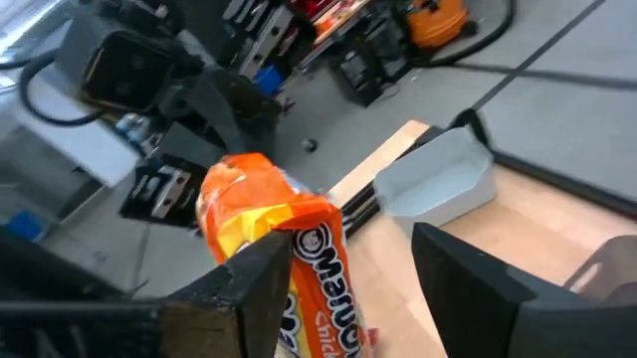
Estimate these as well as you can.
In this image, which is closer: the spot at pixel 594,215 or the spot at pixel 43,173?
spot at pixel 594,215

need distance the spot at pixel 43,173 to the spot at pixel 566,17
Report lengths in metres. Just the number.
6.17

How far away does the spot at pixel 344,27 sit from the point where this was shot? Report lengths in metres. Just the number.
2.87

Looking at this photo, what's the depth of the spot at pixel 566,17? Report lengths in metres. Just the number.
2.17

Distance of the spot at pixel 530,87 from the lens? Report lengths in metres. Just the number.
1.92

Find the distance between the spot at pixel 594,215 and the spot at pixel 185,256. Report lengths in metres. Just the number.
3.02

Depth to the spot at pixel 185,256, please. Report lengths in metres. Just the number.
2.92

please estimate depth for the spot at pixel 216,272
Report lengths in metres. Just the number.
0.07

